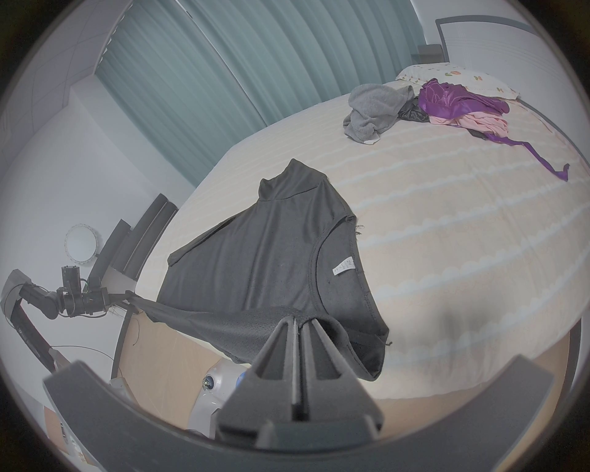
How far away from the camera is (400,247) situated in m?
0.191

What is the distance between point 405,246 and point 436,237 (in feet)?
0.155

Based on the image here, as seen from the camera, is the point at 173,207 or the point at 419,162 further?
the point at 173,207

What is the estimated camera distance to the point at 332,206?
0.281 metres

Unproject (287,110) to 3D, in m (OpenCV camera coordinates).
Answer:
(-0.070, -1.205, 1.292)

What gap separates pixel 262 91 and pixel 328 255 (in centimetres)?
170.2

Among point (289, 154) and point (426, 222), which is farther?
point (289, 154)

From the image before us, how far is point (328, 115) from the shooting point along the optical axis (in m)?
0.660

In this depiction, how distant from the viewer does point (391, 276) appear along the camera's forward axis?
0.581 feet

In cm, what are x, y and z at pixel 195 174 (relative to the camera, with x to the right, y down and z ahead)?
(-154.1, -95.9, 214.3)

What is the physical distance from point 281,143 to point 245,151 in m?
0.361

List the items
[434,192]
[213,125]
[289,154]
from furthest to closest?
[213,125], [289,154], [434,192]

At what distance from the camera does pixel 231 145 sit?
1.687 m

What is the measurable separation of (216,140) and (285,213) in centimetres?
197.7

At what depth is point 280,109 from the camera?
1.295 metres

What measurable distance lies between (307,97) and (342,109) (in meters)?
0.842

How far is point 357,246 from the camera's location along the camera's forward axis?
221mm

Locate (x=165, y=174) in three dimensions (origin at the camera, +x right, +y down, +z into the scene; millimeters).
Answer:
(-1914, -906, 1861)

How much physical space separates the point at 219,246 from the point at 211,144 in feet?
6.479

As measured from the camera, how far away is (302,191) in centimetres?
34.9

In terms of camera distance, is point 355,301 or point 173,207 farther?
point 173,207

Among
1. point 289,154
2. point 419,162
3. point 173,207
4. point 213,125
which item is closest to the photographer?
point 419,162

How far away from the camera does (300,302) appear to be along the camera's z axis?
0.208 metres
